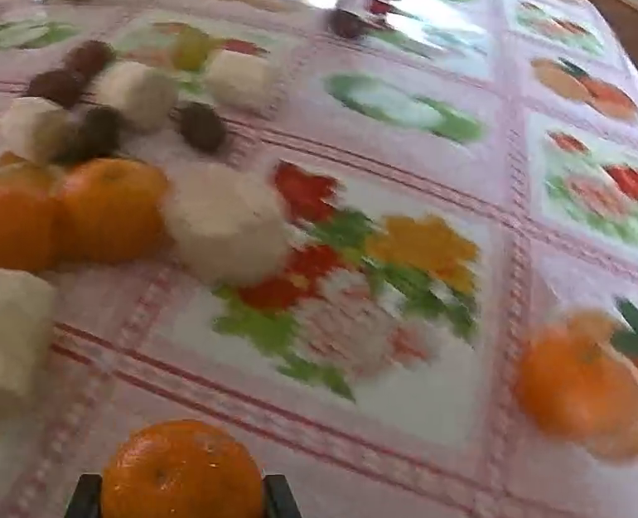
The depth at pixel column 418, row 111 is 257 millimetres.
Looking at pixel column 422, row 31 and pixel column 333, row 309, what sits nearer the lens is pixel column 333, row 309.
Relative to the camera, pixel column 247, row 249 sits at a depth of 152 millimetres.
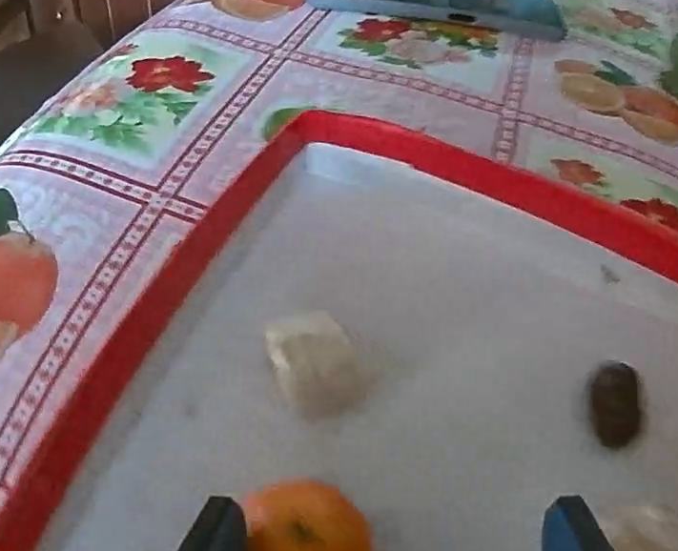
The depth at pixel column 87, row 331 is 178 millimetres.
Relative to the camera, pixel column 116, row 306 sits at a depth of 185 millimetres.
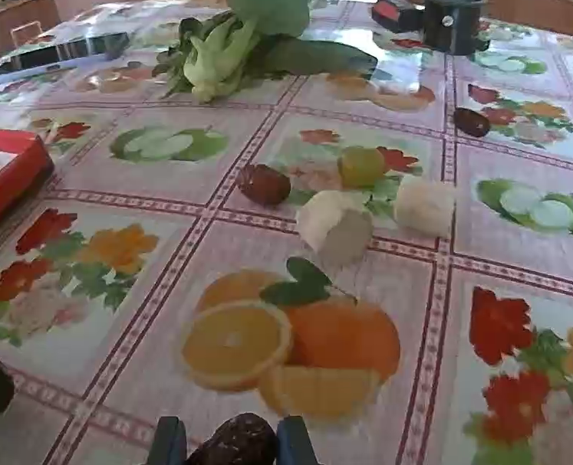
The depth at pixel column 235, row 215 is 244 millimetres.
Relative to the camera, pixel column 409, row 70 sits at a depth of 393 millimetres.
